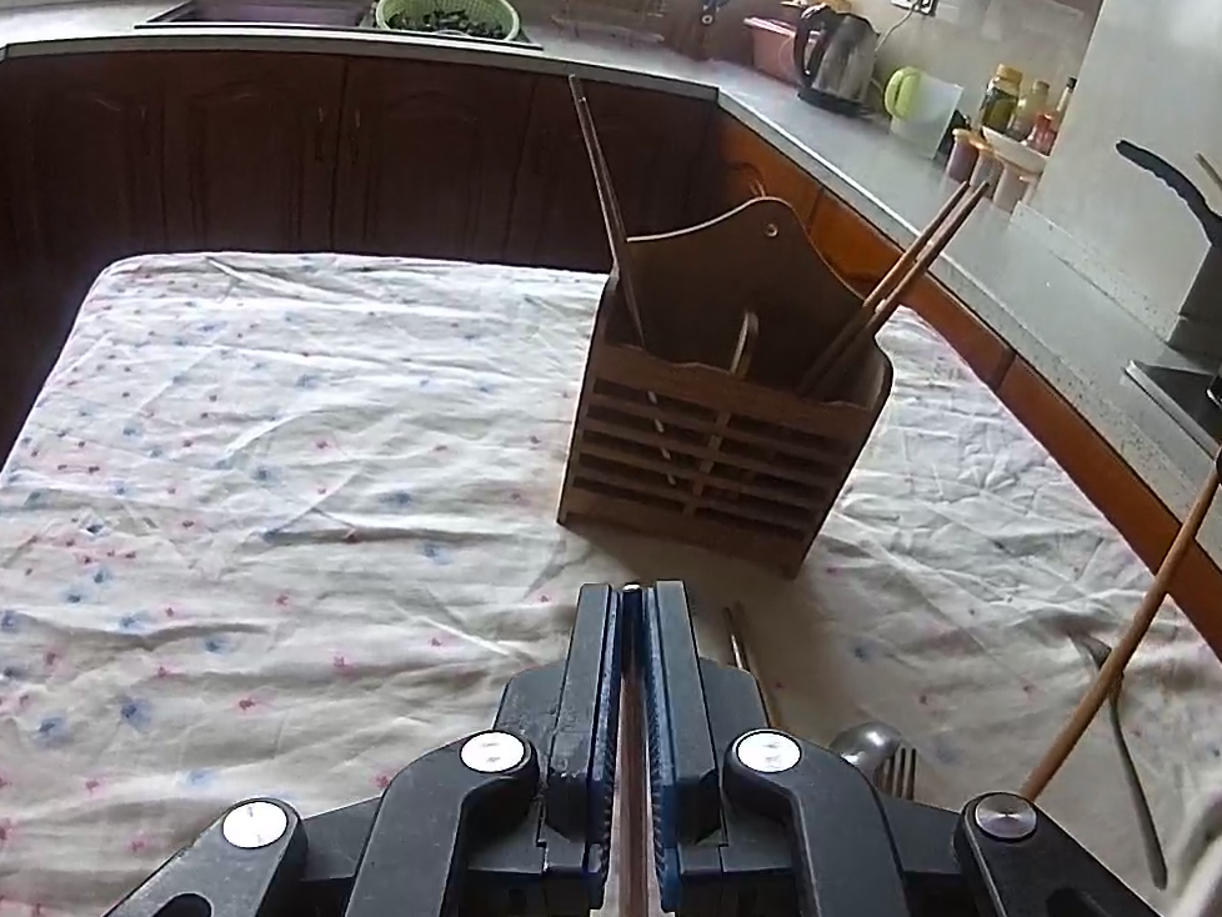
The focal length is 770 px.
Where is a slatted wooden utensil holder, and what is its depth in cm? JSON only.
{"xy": [697, 441], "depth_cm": 38.5}
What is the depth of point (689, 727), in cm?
8.6
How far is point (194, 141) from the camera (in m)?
1.220
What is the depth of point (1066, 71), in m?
1.197
